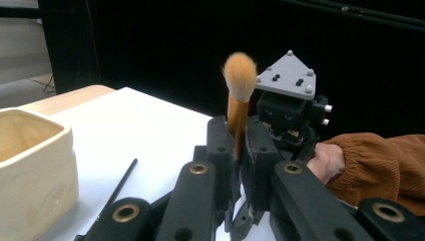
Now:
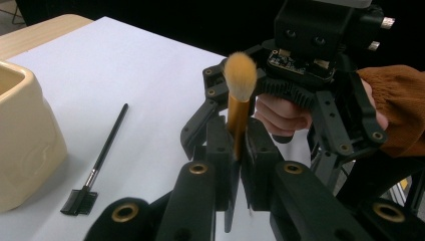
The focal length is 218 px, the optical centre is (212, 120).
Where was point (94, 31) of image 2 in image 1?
[114, 98]
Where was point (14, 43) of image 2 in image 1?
[49, 106]
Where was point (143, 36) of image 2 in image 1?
[156, 103]
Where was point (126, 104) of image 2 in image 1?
[136, 159]
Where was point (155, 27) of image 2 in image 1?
[167, 97]
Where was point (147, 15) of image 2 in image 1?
[161, 87]
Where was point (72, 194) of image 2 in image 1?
[76, 240]
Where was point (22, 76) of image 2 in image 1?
[61, 128]
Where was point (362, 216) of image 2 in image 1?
on the gripper
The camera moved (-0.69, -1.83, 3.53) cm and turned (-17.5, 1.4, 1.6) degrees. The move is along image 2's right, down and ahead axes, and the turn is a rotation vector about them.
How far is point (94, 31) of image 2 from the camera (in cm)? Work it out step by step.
Match in image 1: (114, 98)
Lens distortion: small
Corrected for the turn = (114, 98) rotated by (17.5, -1.4, -1.6) degrees = (98, 29)
Disparity in x = 98 − 94 = 4 px, too small to triangulate
Estimated depth ≈ 45.4 cm
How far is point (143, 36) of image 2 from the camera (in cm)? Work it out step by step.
Match in image 1: (156, 103)
Lens distortion: small
Corrected for the turn = (156, 103) rotated by (17.5, -1.4, -1.6) degrees = (144, 34)
Disparity in y = 34 − 36 = -2 px, too small to triangulate
Estimated depth ≈ 48.0 cm
